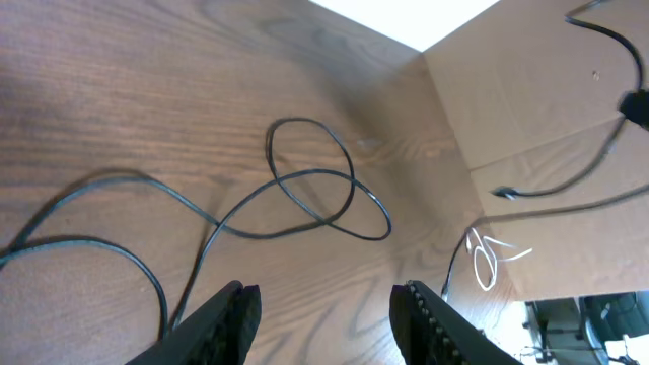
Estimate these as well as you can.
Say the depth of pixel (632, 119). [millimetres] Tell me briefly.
The camera sees pixel (632, 119) at a depth of 271 mm.
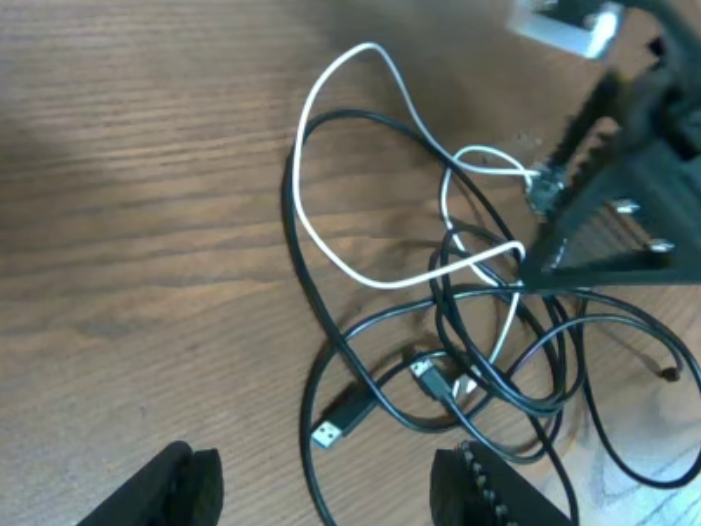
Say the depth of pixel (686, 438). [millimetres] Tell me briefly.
The camera sees pixel (686, 438) at a depth of 472 mm.
